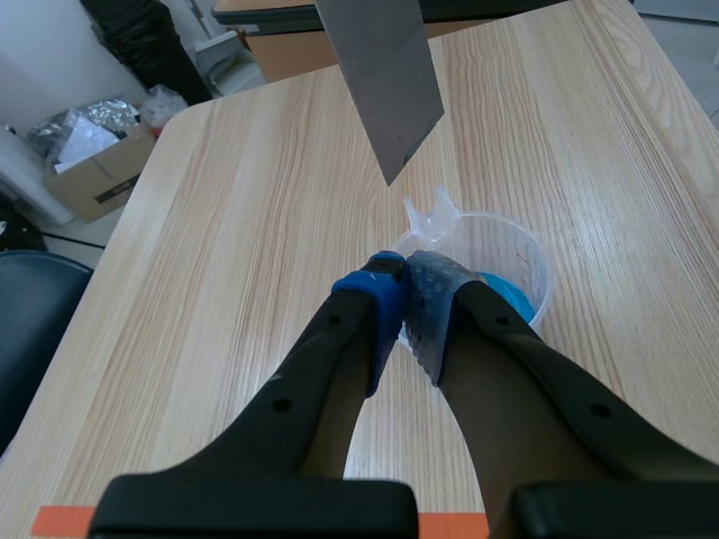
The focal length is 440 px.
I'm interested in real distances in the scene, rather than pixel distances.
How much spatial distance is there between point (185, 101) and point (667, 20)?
2.088 metres

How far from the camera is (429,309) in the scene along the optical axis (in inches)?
4.50

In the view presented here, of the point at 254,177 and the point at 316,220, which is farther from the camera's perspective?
the point at 254,177

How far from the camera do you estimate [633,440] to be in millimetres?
61

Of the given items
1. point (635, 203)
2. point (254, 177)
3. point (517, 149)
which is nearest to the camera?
point (635, 203)

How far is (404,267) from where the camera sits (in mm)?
124

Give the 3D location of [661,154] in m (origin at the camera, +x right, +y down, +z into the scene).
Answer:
(0.238, -0.098, 0.349)

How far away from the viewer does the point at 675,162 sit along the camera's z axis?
13.39 inches

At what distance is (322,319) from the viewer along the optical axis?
93 mm

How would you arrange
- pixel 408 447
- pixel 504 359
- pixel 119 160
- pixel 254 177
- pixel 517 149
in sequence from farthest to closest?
pixel 119 160 → pixel 254 177 → pixel 517 149 → pixel 408 447 → pixel 504 359

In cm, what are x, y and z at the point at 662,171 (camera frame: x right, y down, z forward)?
(23.2, -8.3, 33.9)

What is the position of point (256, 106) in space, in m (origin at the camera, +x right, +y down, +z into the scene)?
(-0.143, -0.230, 0.589)

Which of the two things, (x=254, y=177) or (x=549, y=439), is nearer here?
(x=549, y=439)

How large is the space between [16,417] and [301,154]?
0.397 meters

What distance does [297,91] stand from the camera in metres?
0.579

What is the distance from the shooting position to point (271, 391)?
0.072 metres

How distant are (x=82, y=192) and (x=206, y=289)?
1881mm

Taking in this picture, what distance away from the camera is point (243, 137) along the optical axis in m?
0.553

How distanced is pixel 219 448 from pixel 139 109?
237.8cm

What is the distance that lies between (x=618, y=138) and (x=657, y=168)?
0.047 m

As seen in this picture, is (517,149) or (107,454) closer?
(107,454)

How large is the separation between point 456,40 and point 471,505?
51.2 cm

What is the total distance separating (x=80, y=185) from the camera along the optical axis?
6.186ft
